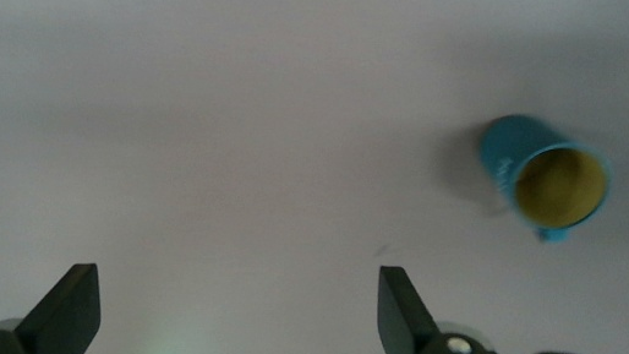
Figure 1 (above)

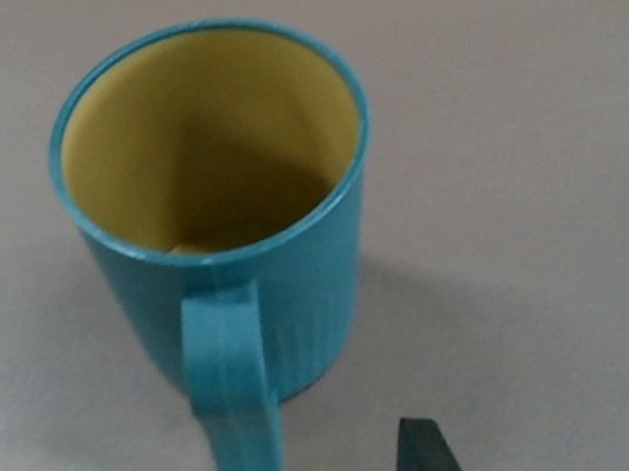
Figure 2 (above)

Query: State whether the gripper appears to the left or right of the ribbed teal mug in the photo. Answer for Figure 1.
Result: Left
